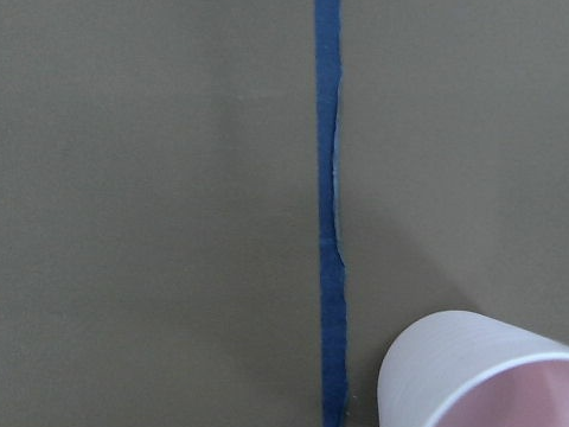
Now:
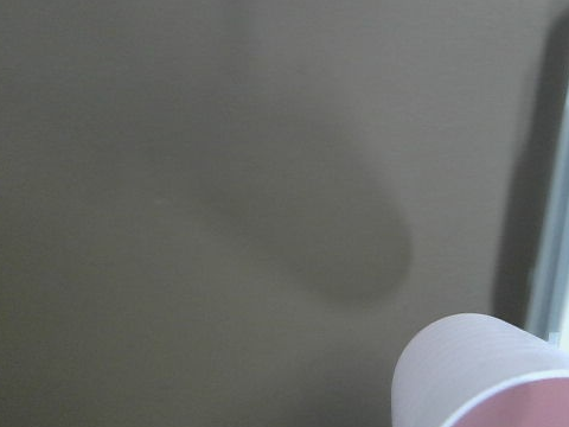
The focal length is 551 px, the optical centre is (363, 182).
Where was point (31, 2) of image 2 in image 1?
[517, 11]
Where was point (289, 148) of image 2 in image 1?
out of view
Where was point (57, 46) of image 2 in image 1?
[550, 60]
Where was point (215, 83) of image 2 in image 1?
out of view
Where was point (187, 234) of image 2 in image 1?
out of view
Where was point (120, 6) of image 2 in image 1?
out of view
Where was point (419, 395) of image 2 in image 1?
moved
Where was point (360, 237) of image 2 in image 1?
out of view
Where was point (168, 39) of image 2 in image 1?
out of view
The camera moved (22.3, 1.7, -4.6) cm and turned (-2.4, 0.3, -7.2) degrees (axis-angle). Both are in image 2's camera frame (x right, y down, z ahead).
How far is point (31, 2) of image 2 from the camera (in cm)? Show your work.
Match in image 1: (517, 11)
Lens distortion: small
Corrected for the turn = (517, 11) rotated by (2.4, -0.3, 7.2) degrees = (538, 7)
Disparity in x = 538 - 31 = 507 px
Pixels from centre = 538 - 363 = 175 px
Depth = (focal length · move right - pixels from centre · move ahead) / disparity = (551 · 22.3 - 175 · (-4.6)) / 507 = (12287.3 - (-805)) / 507 = 13092.3 / 507 = 25.8 cm
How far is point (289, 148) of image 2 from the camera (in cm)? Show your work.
Match in image 1: out of view, so can't triangulate
Depth ≈ 27.4 cm
